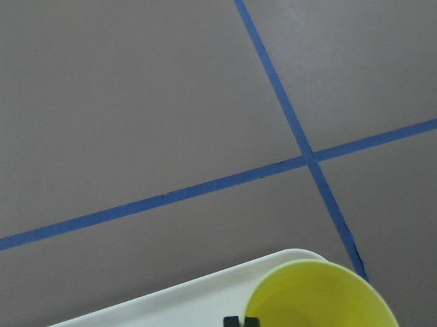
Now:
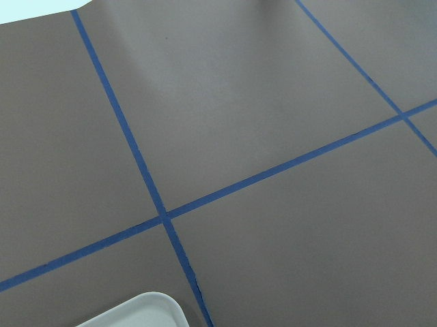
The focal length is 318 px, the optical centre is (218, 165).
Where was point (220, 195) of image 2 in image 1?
[383, 141]
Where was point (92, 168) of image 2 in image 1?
[221, 91]
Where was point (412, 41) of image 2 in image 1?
out of view
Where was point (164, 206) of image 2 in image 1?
[309, 145]
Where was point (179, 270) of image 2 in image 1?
[330, 227]
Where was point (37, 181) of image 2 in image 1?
[158, 99]
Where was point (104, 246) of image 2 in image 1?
[235, 183]
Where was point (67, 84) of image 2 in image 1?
out of view
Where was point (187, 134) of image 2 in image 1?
[337, 62]
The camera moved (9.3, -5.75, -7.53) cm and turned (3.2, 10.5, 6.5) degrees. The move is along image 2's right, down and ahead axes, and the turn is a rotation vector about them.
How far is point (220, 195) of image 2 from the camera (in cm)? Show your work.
Match in image 1: (383, 141)
Lens distortion: small
With the camera's turn undone = (383, 141) rotated by (-3.2, -10.5, -6.5) degrees = (312, 146)
Parallax in x = 312 - 220 = 92 px
Pixels from centre = 312 - 218 = 94 px
Depth = (focal length * move right - pixels from centre * move ahead) / parallax = (318 * 9.3 - 94 * (-7.53)) / 92 = (2957.4 - (-707.82)) / 92 = 3665.22 / 92 = 39.8 cm
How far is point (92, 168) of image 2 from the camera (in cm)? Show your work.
Match in image 1: (221, 91)
Lens distortion: small
With the camera's turn undone = (221, 91) rotated by (-3.2, -10.5, -6.5) degrees = (155, 112)
Parallax in x = 155 - 92 = 63 px
Pixels from centre = 155 - 218 = -63 px
Depth = (focal length * move right - pixels from centre * move ahead) / parallax = (318 * 9.3 - (-63) * (-7.53)) / 63 = (2957.4 - 474.39) / 63 = 2483.01 / 63 = 39.4 cm
